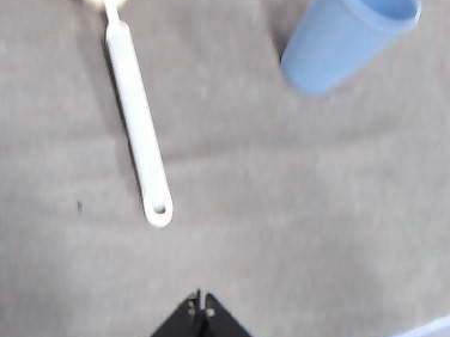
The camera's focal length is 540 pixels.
tool-frame planar fingertip move to the cup (centimetres; use signs: + is right and up): 12.0, 4.7
fingertip-to-handle distance (centimetres): 26.5
the cup distance from viewpoint (centimetres): 41.7
